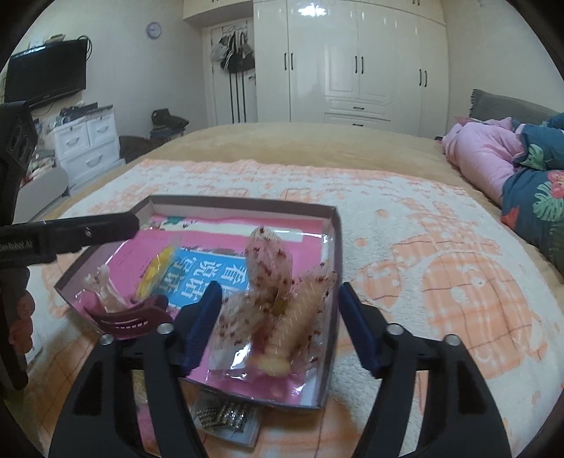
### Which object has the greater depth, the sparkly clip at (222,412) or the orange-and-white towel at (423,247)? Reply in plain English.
In this photo, of the sparkly clip at (222,412) and the orange-and-white towel at (423,247), the more distant one is the orange-and-white towel.

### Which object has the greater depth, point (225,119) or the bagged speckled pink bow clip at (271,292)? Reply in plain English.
In this photo, of point (225,119) and the bagged speckled pink bow clip at (271,292), the more distant one is point (225,119).

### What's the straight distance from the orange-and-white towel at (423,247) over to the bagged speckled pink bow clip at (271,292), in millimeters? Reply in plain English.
A string stretched from the orange-and-white towel at (423,247) to the bagged speckled pink bow clip at (271,292) would measure 218 mm.

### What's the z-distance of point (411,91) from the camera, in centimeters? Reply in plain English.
Measured from the camera, point (411,91) is 175.2 cm away.

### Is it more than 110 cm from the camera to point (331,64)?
yes

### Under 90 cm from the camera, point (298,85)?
no

